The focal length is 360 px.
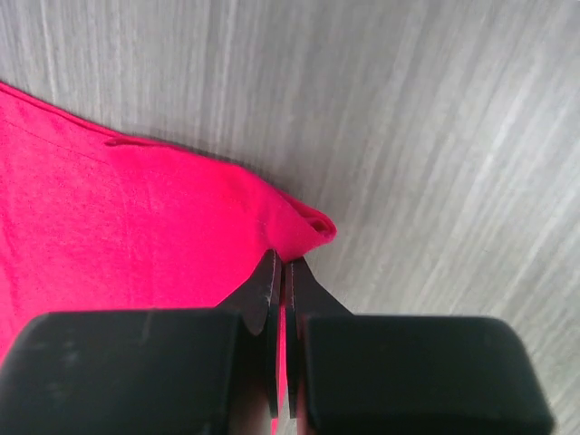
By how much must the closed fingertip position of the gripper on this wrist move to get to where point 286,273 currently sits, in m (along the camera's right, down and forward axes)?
(0.001, 0.001, -0.030)

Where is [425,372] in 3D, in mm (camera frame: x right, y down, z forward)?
(12, 14, 31)

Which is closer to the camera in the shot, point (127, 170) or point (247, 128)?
point (247, 128)

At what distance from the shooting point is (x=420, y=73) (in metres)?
0.124

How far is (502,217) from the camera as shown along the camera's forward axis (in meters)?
0.136

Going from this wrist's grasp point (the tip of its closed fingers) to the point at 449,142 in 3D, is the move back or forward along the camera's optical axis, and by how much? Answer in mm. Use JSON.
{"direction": "back", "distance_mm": 19}

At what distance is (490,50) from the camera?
11.6cm

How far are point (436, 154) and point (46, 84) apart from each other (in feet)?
0.603

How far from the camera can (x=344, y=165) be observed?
0.478 ft

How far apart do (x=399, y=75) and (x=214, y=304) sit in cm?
14.1

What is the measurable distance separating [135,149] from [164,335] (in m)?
0.152

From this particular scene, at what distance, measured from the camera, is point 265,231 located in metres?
0.161

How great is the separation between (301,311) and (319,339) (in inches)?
1.98

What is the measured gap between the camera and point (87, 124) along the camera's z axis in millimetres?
171

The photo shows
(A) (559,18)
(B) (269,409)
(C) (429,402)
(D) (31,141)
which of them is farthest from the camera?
(D) (31,141)

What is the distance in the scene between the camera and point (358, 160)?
143 millimetres

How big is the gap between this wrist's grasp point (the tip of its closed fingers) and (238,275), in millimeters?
39

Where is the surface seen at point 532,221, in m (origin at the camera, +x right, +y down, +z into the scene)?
(0.091, 0.002, 0.133)

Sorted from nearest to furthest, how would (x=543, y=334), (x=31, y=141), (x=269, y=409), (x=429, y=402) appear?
1. (x=429, y=402)
2. (x=269, y=409)
3. (x=543, y=334)
4. (x=31, y=141)

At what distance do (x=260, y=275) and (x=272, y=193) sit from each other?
0.159ft

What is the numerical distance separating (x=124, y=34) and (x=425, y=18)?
12.1 centimetres

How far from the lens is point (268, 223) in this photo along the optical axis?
0.516 feet

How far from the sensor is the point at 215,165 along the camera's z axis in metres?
0.158

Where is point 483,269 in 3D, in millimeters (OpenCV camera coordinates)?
(80, 22, 146)

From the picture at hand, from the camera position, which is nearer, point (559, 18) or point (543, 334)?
point (559, 18)

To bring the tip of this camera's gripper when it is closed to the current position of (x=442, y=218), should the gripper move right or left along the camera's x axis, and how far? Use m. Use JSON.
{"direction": "right", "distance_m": 0.064}

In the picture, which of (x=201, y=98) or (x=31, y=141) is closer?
(x=201, y=98)
